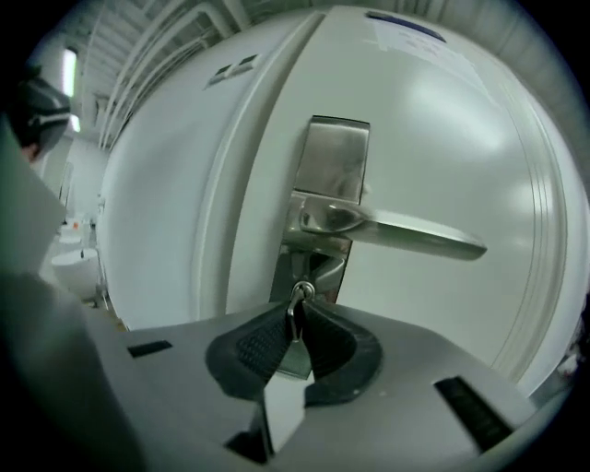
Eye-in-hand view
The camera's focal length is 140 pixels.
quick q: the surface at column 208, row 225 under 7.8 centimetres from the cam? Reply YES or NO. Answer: NO.
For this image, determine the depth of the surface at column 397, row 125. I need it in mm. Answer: The camera is 115 millimetres from the surface at column 397, row 125.
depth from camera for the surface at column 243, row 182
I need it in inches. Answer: Around 7.0 inches.
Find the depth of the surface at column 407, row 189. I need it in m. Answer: Close to 0.115 metres.
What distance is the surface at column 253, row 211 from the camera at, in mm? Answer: I'd say 150 millimetres.
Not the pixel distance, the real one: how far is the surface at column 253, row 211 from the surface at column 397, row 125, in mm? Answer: Around 195 millimetres, point to point.
